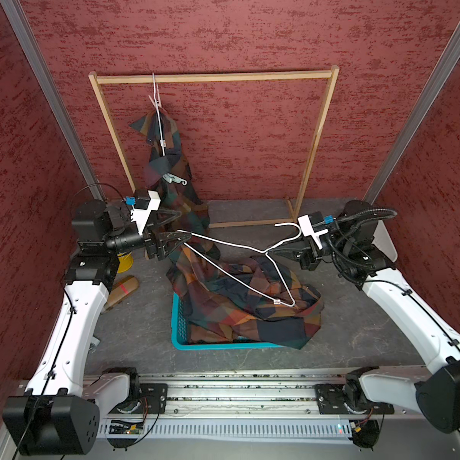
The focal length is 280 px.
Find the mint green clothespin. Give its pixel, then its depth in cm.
(169, 178), 70.1 cm
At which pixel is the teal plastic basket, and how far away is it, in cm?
(180, 328), 80.9 cm
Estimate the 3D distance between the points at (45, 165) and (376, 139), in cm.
114.9
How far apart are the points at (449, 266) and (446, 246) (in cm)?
5.9
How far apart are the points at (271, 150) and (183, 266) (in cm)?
55.1
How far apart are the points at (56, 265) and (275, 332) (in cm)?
74.6
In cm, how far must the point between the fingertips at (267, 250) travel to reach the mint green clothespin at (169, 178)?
30.5
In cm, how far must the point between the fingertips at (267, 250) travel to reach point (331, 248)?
13.6
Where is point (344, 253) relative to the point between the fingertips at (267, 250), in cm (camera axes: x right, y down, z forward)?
15.5, 0.2, -3.9
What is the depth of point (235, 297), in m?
0.813
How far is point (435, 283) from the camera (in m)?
0.873
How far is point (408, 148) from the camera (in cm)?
100.4
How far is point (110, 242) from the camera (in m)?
0.573
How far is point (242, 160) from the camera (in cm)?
109.0
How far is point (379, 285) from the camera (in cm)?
51.9
